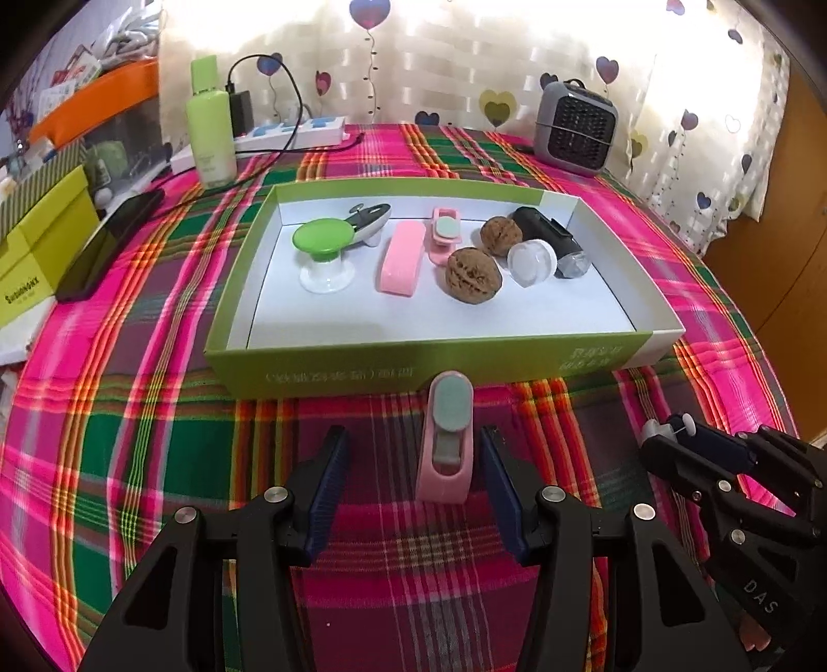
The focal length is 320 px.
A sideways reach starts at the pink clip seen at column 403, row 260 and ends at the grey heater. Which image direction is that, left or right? Right.
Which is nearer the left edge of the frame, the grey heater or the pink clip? The pink clip.
